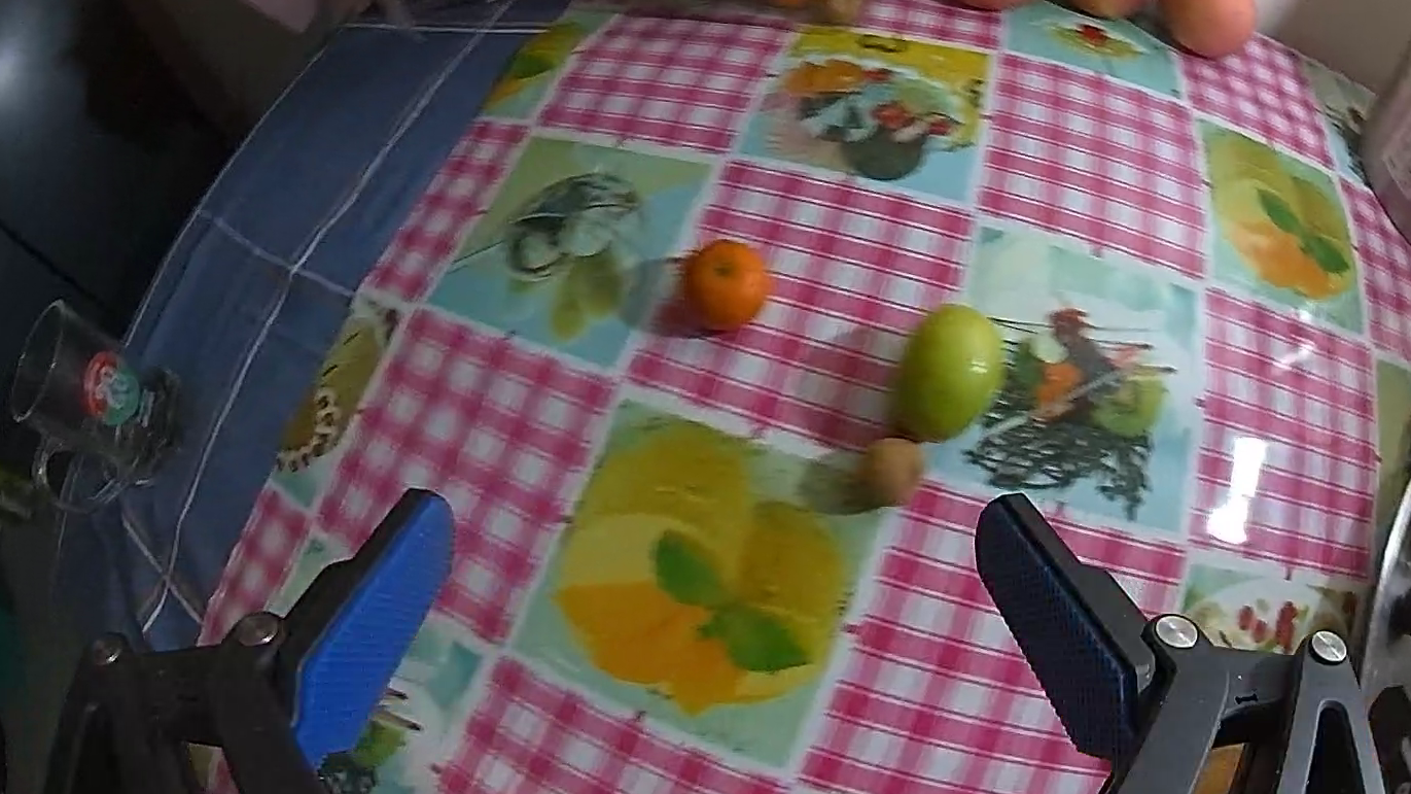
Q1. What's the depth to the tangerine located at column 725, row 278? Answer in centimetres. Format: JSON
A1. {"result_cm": 24.6}

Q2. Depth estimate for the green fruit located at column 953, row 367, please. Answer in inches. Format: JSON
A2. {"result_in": 8.1}

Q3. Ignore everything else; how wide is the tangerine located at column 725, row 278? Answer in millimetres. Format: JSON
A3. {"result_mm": 35}

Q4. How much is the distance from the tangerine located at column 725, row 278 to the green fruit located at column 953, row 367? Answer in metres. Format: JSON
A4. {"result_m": 0.093}

